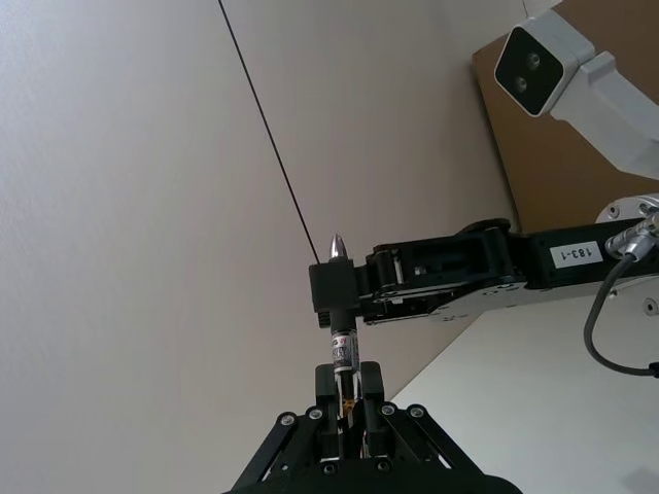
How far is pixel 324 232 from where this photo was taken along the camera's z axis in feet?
1.906

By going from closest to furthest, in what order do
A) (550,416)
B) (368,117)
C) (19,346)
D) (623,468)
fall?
(19,346)
(623,468)
(550,416)
(368,117)

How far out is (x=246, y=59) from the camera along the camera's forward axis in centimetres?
54.1

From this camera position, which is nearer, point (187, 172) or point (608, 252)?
point (608, 252)

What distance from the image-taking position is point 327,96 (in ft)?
2.049

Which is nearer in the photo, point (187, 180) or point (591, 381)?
point (187, 180)

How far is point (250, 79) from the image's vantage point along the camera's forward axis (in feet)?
1.776

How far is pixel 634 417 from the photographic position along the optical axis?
0.446 meters

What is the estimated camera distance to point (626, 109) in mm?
208

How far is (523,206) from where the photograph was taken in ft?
2.941

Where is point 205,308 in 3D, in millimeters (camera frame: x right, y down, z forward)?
(-141, 76, 456)

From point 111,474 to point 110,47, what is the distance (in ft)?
1.421

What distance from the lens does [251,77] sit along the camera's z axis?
543 millimetres

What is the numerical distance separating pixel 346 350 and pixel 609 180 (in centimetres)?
79.9

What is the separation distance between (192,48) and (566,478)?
62.3 centimetres

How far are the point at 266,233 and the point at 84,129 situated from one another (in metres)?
0.226

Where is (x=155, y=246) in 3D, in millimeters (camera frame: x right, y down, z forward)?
(-187, 6, 433)

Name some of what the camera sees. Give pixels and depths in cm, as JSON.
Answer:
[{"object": "slim dark pen", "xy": [344, 353], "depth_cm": 15.7}]
